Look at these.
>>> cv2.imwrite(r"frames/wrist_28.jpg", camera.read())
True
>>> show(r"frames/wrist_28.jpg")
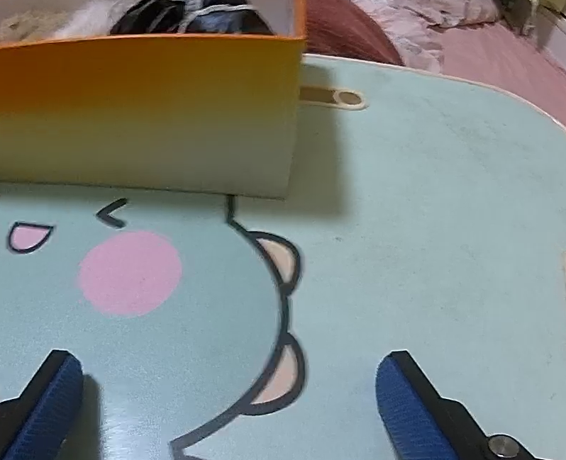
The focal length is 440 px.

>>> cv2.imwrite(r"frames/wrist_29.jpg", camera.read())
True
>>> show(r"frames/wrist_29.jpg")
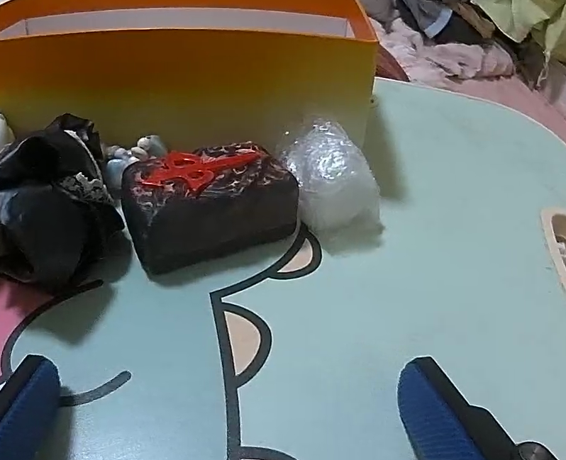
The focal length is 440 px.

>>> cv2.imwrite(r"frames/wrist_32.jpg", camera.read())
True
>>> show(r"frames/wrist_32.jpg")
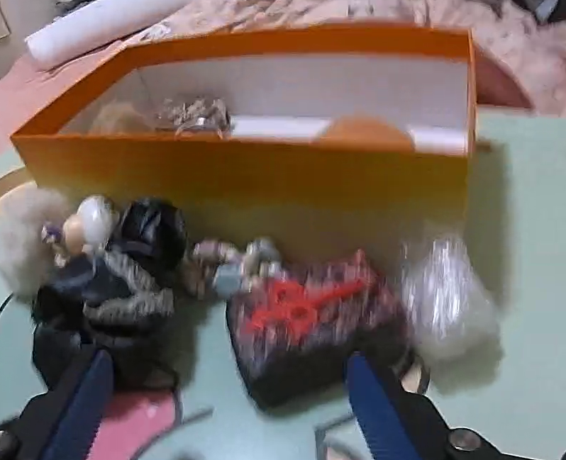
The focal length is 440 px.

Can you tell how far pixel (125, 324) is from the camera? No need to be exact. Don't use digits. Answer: Fourteen centimetres
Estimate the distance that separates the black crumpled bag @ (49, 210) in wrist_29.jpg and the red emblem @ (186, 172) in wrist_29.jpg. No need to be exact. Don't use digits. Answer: Five centimetres
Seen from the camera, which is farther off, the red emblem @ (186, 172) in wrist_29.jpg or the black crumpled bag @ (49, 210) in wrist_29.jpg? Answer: The red emblem
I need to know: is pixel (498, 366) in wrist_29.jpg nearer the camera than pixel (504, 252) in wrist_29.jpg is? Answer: Yep
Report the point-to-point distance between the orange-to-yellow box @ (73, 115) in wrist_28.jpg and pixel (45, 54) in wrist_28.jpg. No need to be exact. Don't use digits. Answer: Three centimetres
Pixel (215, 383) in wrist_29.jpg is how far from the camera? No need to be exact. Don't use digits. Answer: Eleven centimetres
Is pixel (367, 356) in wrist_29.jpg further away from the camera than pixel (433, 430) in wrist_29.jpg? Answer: Yep
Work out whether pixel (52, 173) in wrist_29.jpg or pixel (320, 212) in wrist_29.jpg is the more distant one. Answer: Pixel (320, 212) in wrist_29.jpg
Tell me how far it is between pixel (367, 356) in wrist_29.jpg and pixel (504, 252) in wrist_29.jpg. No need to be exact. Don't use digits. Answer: Nine centimetres
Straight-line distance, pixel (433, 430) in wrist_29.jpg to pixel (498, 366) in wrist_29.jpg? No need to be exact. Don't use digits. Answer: Five centimetres
